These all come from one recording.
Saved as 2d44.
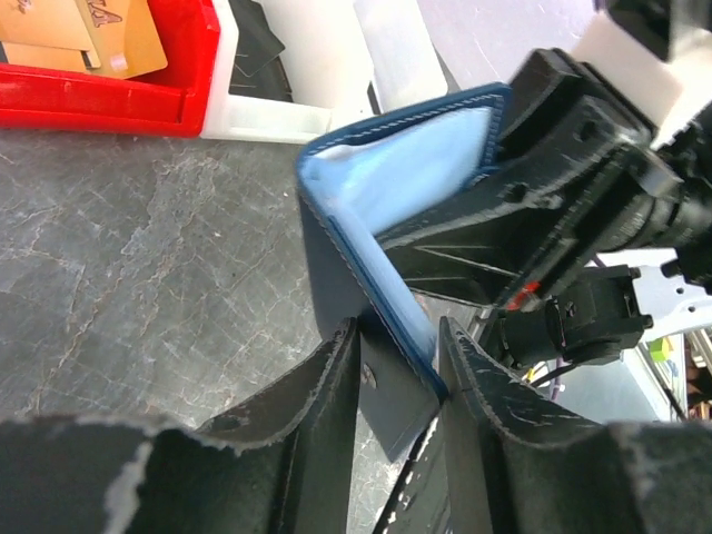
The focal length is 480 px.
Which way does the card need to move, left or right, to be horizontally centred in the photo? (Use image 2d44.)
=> Right.
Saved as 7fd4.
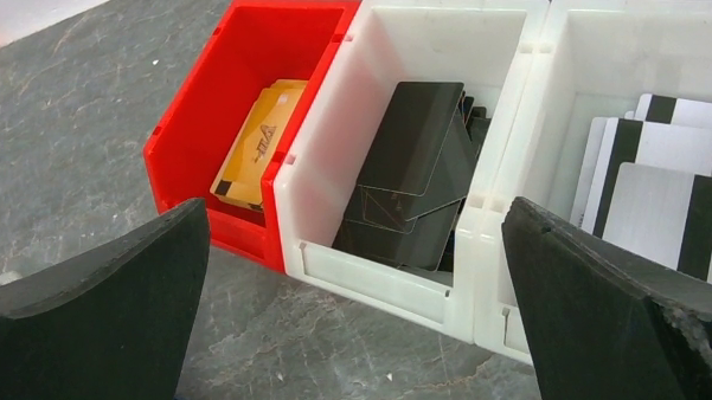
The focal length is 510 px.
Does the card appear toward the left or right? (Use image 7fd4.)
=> Right.
